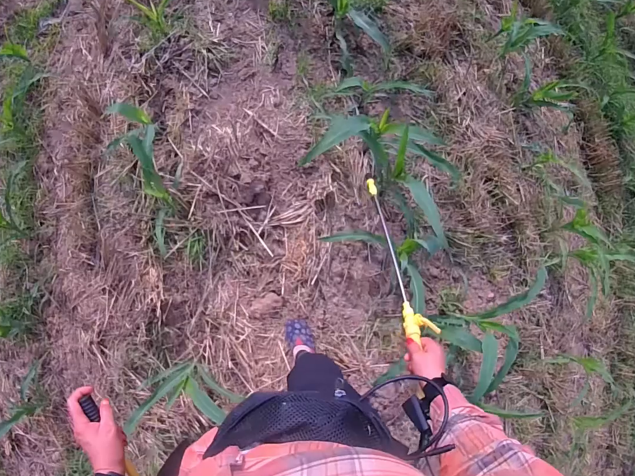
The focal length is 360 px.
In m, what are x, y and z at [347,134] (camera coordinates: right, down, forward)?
(0.081, -0.276, 0.931)

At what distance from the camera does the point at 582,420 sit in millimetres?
1116

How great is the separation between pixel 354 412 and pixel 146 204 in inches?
42.38

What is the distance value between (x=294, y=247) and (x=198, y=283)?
361 millimetres

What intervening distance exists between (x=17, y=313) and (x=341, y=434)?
1.427 meters

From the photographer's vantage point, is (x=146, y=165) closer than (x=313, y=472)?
No

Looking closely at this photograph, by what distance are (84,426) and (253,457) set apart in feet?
0.855

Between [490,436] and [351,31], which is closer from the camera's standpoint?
[490,436]

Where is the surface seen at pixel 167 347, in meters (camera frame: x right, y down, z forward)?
(-0.521, 0.373, 1.133)

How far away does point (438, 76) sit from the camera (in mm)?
1294

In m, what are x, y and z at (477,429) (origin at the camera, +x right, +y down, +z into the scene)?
(0.205, 0.229, 0.372)

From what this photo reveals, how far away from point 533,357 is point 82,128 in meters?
2.044

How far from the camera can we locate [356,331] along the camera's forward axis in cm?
112.9

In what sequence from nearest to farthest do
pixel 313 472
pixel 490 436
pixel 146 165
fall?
1. pixel 313 472
2. pixel 490 436
3. pixel 146 165

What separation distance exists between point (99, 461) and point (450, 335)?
3.353 ft

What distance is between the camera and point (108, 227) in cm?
115.1

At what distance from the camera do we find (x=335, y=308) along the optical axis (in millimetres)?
1174

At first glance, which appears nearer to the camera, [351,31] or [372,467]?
[372,467]

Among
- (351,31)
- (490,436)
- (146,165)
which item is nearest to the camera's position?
(490,436)

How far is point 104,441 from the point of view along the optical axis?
1.145ft

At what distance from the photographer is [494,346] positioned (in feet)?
2.873

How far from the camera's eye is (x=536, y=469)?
0.245 m

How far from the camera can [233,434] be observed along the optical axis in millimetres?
345
